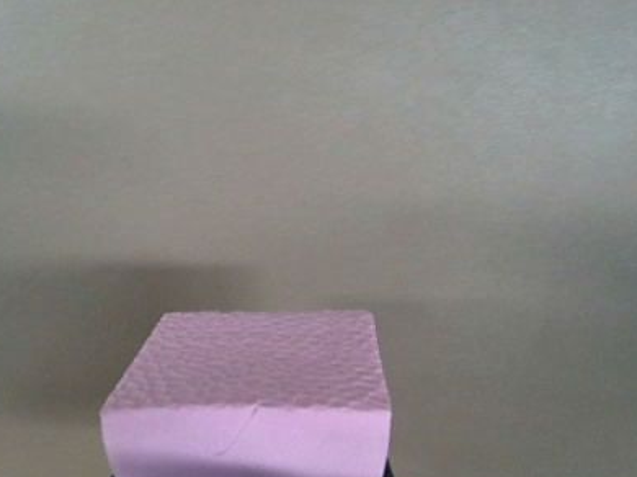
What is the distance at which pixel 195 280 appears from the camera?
0.867ft

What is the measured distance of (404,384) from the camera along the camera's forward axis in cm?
28.5

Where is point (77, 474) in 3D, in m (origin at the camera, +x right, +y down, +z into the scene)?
(-0.109, 0.107, 0.276)

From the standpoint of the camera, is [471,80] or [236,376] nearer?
[236,376]

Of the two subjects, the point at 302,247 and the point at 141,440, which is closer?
the point at 141,440

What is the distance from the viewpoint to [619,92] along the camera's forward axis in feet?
0.880

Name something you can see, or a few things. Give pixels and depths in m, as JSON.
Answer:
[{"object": "pink block", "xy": [250, 414], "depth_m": 0.124}]

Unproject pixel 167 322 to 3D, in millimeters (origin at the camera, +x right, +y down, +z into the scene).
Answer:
(-41, 23, 171)

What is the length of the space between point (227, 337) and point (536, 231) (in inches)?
6.65

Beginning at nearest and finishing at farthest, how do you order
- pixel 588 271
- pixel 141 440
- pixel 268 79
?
pixel 141 440 → pixel 268 79 → pixel 588 271

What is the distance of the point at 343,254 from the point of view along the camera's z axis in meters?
0.269

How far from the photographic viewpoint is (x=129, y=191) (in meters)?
0.254

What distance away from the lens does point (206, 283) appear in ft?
0.869

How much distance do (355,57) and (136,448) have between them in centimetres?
17.8

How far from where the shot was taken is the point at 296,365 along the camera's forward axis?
0.469ft

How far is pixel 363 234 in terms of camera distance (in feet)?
0.880

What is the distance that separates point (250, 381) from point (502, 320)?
17.7cm

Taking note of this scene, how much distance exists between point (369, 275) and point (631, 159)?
12.2 centimetres
